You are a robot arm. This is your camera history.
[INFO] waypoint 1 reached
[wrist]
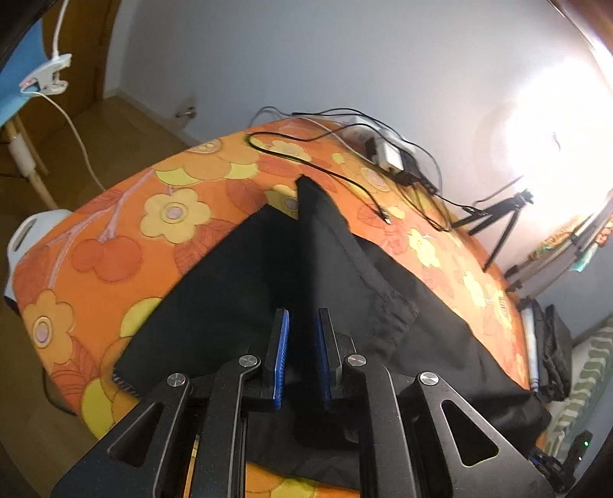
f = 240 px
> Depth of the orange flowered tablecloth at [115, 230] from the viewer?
0.149 m.
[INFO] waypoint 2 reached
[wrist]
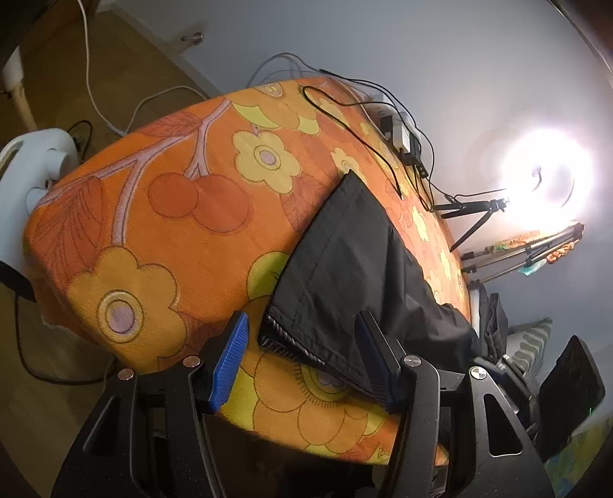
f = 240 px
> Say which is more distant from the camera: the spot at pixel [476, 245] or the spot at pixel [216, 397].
The spot at pixel [476, 245].
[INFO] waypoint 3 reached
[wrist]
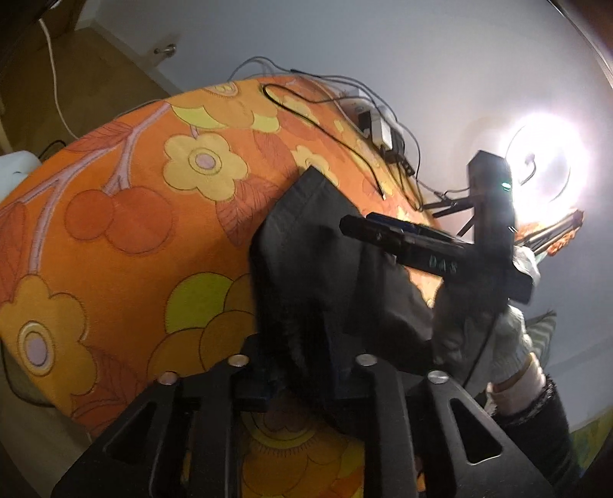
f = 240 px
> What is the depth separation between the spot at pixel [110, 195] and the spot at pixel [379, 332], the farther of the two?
0.090 m.
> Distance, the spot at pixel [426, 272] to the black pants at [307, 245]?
0.088 m.
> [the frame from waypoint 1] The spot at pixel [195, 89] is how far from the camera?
0.616 m.
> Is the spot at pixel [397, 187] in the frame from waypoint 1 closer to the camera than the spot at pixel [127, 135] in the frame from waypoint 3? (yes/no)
No.
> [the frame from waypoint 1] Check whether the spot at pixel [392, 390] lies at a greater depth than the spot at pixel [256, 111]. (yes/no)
No.
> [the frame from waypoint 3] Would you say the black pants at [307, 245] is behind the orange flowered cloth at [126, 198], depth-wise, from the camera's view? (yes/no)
Yes.
